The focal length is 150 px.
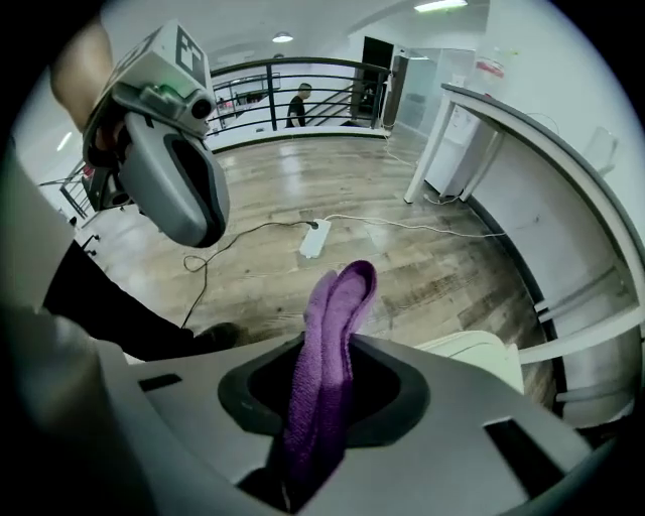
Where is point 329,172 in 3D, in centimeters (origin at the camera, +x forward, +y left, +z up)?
(110.3, -2.5, 68.4)

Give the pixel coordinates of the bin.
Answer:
[484,354]

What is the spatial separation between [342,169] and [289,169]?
0.429m

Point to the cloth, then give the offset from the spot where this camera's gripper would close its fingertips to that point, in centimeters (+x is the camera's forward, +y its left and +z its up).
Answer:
(333,344), offset (-1.9, -1.1, 0.1)

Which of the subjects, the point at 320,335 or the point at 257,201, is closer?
the point at 320,335

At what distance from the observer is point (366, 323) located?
1.737ft

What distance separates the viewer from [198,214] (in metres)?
0.068

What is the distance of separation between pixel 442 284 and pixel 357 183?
851 millimetres

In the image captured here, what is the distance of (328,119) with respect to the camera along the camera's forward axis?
8.009 feet

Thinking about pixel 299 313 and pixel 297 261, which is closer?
pixel 299 313

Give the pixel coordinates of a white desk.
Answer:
(544, 152)

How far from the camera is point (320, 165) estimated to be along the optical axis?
1170 mm

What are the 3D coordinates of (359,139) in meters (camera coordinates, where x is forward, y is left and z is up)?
(1.693, -0.443, 1.596)

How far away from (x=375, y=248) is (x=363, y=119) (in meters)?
3.114

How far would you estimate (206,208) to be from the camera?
0.245 feet

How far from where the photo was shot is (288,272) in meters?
0.630

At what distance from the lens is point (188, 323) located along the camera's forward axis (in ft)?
1.579

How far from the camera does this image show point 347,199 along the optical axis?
920 millimetres

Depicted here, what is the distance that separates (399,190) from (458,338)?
1.128 m

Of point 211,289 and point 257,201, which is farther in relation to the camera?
point 257,201
